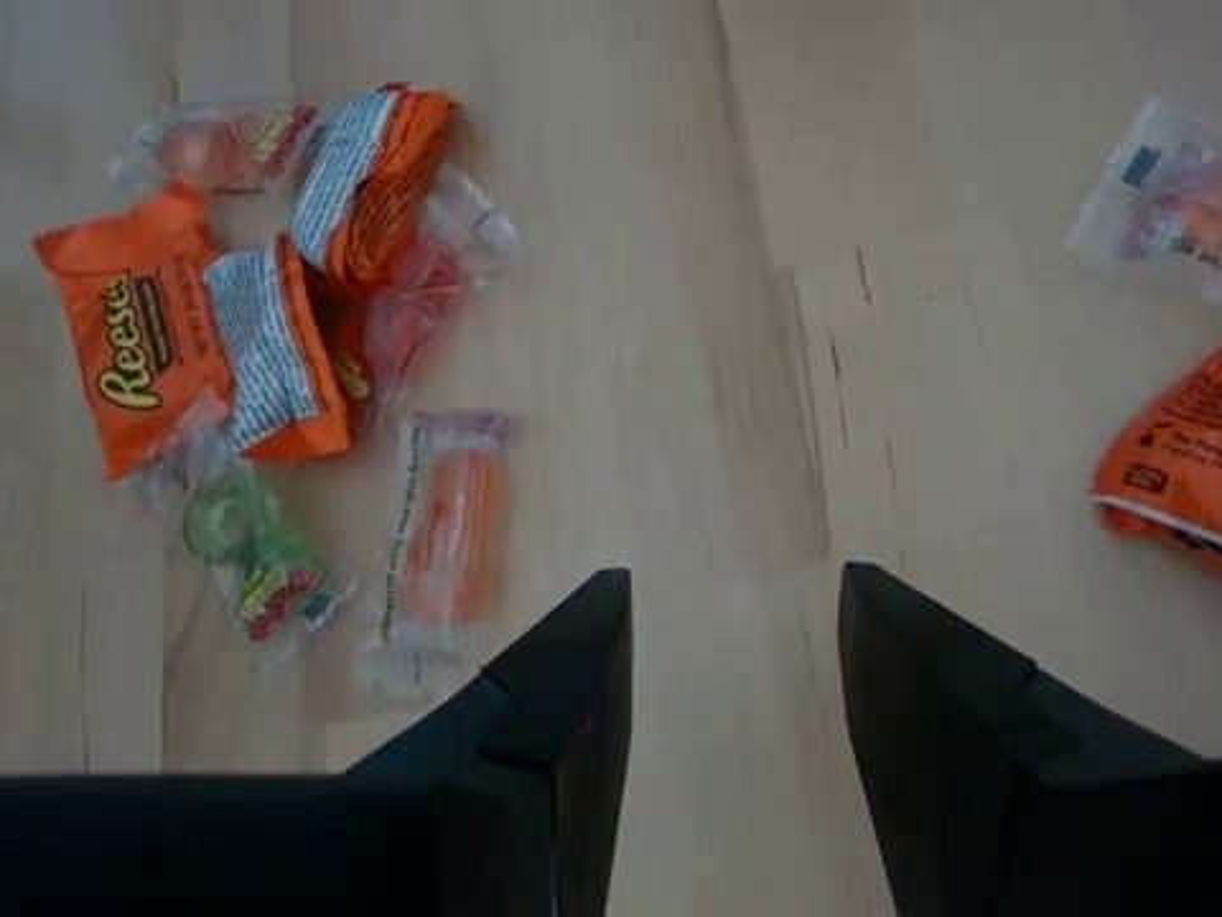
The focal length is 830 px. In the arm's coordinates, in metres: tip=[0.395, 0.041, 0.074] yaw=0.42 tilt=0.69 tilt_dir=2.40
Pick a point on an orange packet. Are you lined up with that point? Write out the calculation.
Orange packet: at (126, 263)
Spot straight below the gripper: (799, 637)
Error right in the image ≈ -0.194 m
Error up in the image ≈ 0.113 m
Image right, in the arm's axes = (cos(yaw), sin(yaw)) = (cos(0.42), sin(0.42)) = (0.913, 0.408)
Image up, in the arm's axes = (-sin(yaw), cos(yaw)) = (-0.408, 0.913)
Move = error right × image right + error up × image up = -0.194 × (0.913, 0.408) + 0.113 × (-0.408, 0.913) = (-0.223, 0.024) m
Goal = tip + move = (0.395, 0.041) + (-0.223, 0.024) = (0.172, 0.065) m
Length of the move = √((-0.223)² + 0.024²) = 0.224 m
Lined up (within 0.02 m)? 0.224 ≥ 0.02, so no
